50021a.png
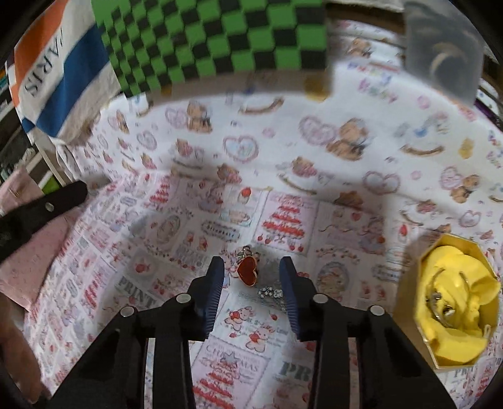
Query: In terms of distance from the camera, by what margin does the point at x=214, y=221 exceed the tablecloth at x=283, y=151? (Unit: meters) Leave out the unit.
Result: 0.04
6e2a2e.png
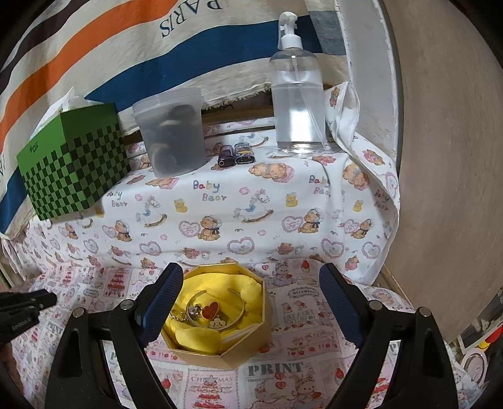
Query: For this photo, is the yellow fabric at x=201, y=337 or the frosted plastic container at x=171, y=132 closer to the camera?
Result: yellow fabric
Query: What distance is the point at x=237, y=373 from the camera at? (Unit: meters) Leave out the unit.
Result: 0.14
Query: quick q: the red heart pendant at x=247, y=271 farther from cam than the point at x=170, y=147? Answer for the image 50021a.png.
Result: No.
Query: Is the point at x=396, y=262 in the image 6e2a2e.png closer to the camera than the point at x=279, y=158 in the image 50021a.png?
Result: No.
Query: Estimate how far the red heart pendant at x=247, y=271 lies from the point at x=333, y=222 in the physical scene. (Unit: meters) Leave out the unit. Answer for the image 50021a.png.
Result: 0.09
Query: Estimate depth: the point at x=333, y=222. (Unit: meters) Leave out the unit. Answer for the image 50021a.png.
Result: 0.17
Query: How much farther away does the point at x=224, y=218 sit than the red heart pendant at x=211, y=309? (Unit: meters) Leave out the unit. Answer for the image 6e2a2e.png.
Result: 0.04
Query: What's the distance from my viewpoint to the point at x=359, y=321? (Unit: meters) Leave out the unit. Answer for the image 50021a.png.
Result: 0.07
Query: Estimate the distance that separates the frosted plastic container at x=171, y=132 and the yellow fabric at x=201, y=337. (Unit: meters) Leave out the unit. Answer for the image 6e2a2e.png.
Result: 0.22
